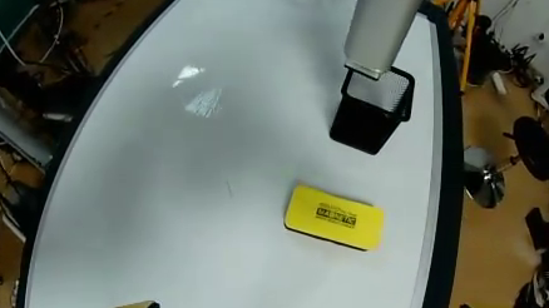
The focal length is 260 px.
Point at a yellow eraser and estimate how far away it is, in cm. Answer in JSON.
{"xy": [318, 213], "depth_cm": 29.2}
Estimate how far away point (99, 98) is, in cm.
33.4
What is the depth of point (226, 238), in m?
0.30
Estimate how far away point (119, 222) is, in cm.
28.5
